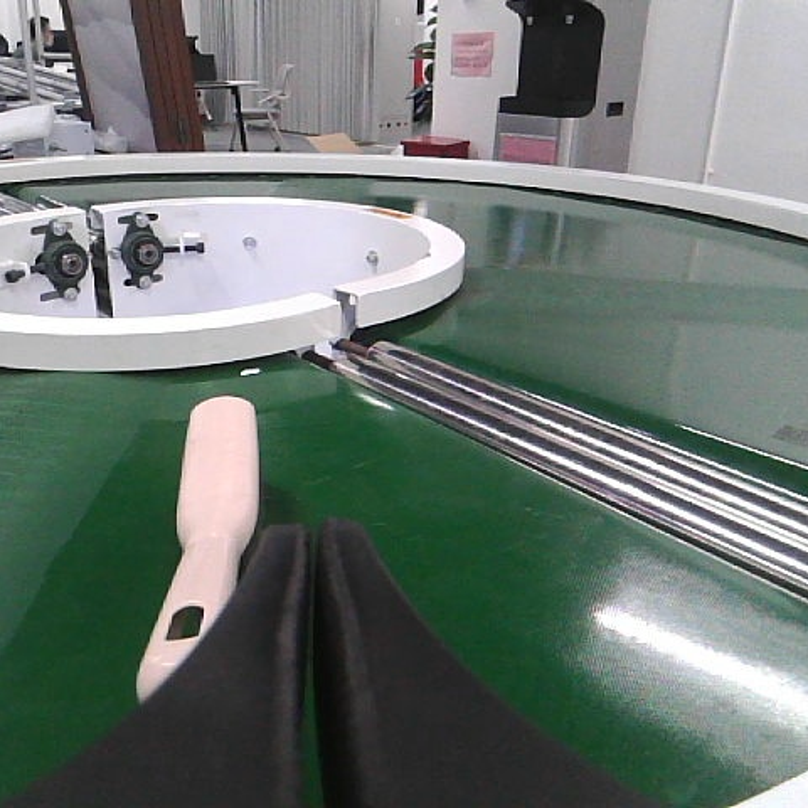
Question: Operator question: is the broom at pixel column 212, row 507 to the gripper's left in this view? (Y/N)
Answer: Y.

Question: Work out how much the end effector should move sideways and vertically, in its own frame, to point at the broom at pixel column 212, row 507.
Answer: Left by 1.6 inches and down by 4.5 inches.

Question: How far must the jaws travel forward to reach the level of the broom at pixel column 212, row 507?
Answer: 8.7 inches.

